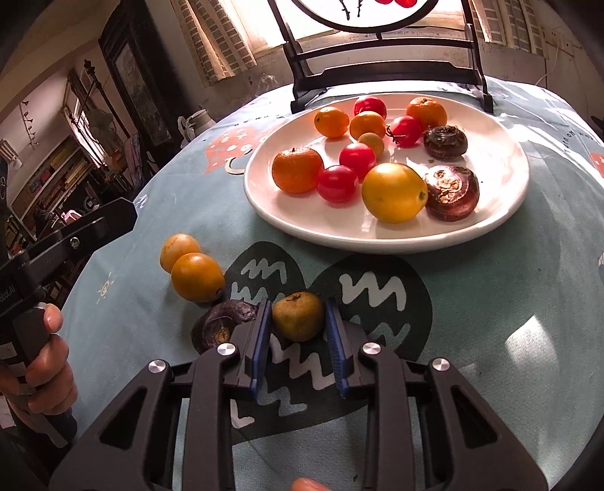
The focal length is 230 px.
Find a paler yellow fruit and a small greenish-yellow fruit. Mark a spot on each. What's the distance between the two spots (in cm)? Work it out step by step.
Paler yellow fruit: pixel (178, 249), depth ≈ 17.5 cm
Small greenish-yellow fruit: pixel (298, 316), depth ≈ 11.2 cm
Offset across the image ≈ 10.5 cm
Depth offset = 17.5 - 11.2 = 6.3 cm
Straight-line distance = √(offset across the image² + depth offset²) = √(10.5² + 6.3²) = 12.2 cm
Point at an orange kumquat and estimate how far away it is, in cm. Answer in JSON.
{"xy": [197, 277], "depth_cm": 14.7}
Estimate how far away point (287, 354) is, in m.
0.122
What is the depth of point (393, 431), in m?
0.040
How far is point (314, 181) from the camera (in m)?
0.180
